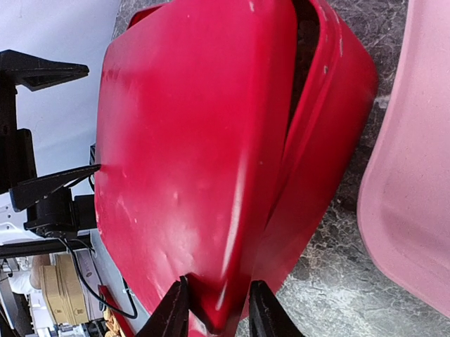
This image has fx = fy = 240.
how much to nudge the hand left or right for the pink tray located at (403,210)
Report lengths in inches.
Probably 3.2 in to the right.
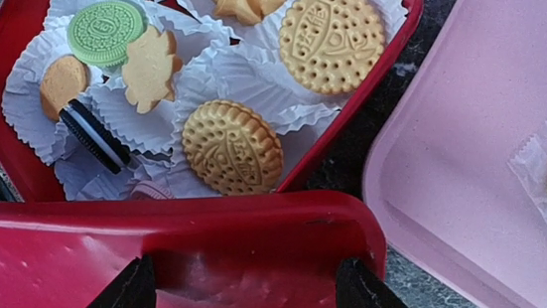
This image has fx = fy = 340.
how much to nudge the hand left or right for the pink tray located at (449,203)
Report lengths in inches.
Probably 3.6 in to the right.
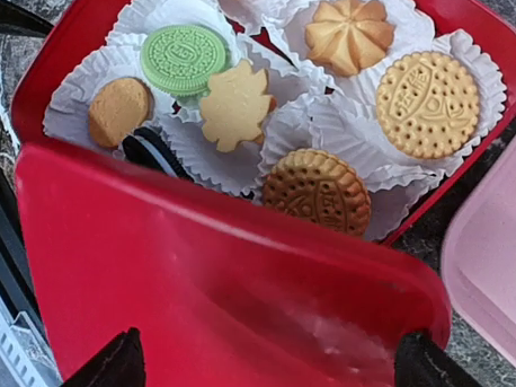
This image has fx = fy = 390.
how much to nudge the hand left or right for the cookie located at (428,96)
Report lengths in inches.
Probably 2.7 in to the right.
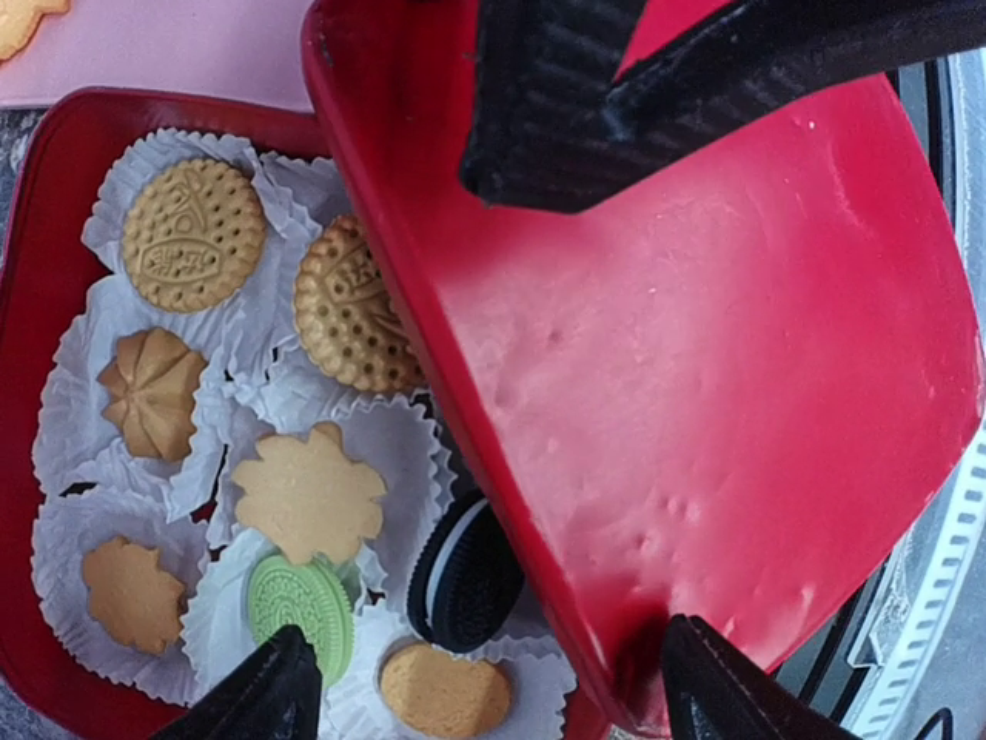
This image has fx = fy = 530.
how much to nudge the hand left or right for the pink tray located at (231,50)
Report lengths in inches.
Probably 3.4 in to the left.
